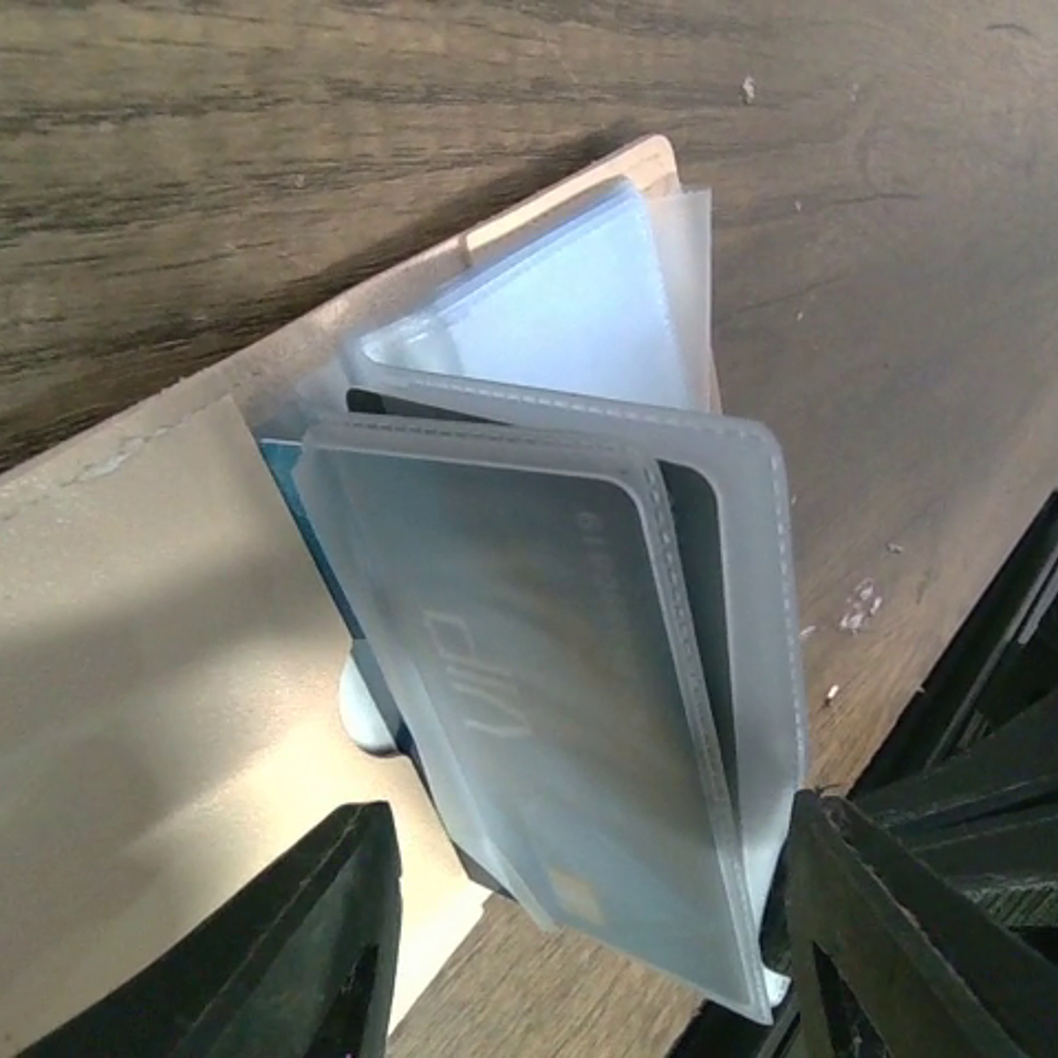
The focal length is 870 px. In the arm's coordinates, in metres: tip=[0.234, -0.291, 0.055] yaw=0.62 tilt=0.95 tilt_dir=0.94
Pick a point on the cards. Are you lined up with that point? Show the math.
Cards: pixel (536, 728)
Going straight down, the gripper lands at: (339, 749)
Offset right in the picture: about 0.008 m
Offset up in the picture: about 0.008 m
Picture right, in the arm's axes = (cos(yaw), sin(yaw)) = (cos(0.62), sin(0.62)) = (0.814, 0.581)
Picture up, in the arm's axes = (-sin(yaw), cos(yaw)) = (-0.581, 0.814)
Move = offset right * picture right + offset up * picture up = 0.008 * (0.814, 0.581) + 0.008 * (-0.581, 0.814) = (0.002, 0.011) m
Target = tip + move = (0.234, -0.291) + (0.002, 0.011) = (0.236, -0.280) m
Distance to move = sqrt(0.002^2 + 0.011^2) = 0.011 m
Lined up (within 0.02 m)? 0.011 < 0.02, so yes
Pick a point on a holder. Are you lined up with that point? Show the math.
Holder: pixel (71, 728)
Going straight down, the gripper lands at: (339, 749)
Offset right in the picture: about -0.034 m
Offset up in the picture: about 0.013 m
Picture right, in the arm's axes = (cos(yaw), sin(yaw)) = (cos(0.62), sin(0.62)) = (0.814, 0.581)
Picture up, in the arm's axes = (-sin(yaw), cos(yaw)) = (-0.581, 0.814)
Move = offset right * picture right + offset up * picture up = -0.034 * (0.814, 0.581) + 0.013 * (-0.581, 0.814) = (-0.035, -0.009) m
Target = tip + move = (0.234, -0.291) + (-0.035, -0.009) = (0.199, -0.300) m
Distance to move = sqrt((-0.035)^2 + (-0.009)^2) = 0.036 m
Lined up (within 0.02 m)? 0.036 >= 0.02, so no
